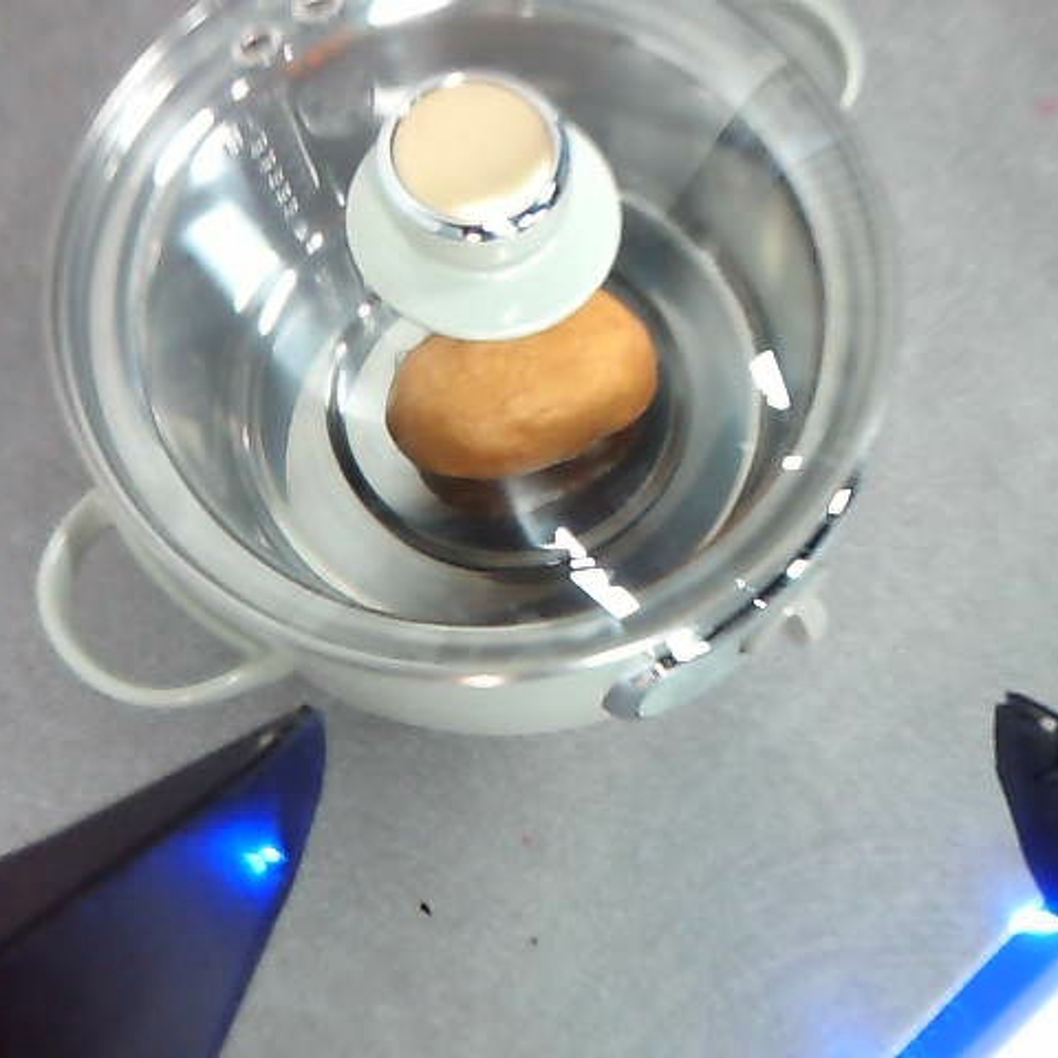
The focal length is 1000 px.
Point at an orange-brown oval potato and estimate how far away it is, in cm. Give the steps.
Position in the image: (477, 408)
Opposite edges: (391, 429), (654, 358)
Size in the image = sqrt((654 - 391)^2 + (429 - 358)^2) = 272 px
Real size ≈ 8.7 cm
Depth = focal length * real size / size in the image = 1000 * 8.7 / 272 = 32.0 cm
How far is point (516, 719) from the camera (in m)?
0.300
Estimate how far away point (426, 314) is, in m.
0.255
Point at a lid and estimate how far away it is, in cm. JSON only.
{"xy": [232, 342], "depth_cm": 32.5}
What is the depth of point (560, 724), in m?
0.320
